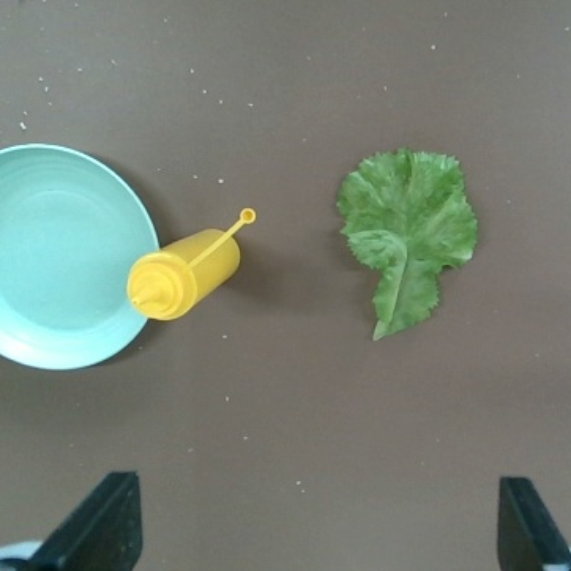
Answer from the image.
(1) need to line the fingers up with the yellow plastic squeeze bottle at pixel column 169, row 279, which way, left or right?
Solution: I'd say left.
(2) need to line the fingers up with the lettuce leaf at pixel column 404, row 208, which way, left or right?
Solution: I'd say right.
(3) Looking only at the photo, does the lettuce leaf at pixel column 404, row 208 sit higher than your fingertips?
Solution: Yes.
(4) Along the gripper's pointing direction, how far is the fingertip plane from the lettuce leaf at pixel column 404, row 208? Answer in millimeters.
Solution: 375 millimeters forward.
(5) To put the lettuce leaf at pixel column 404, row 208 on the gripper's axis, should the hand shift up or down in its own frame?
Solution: Shift up.
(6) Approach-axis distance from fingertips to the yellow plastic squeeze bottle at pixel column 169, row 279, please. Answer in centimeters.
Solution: Still 23.9 centimeters.
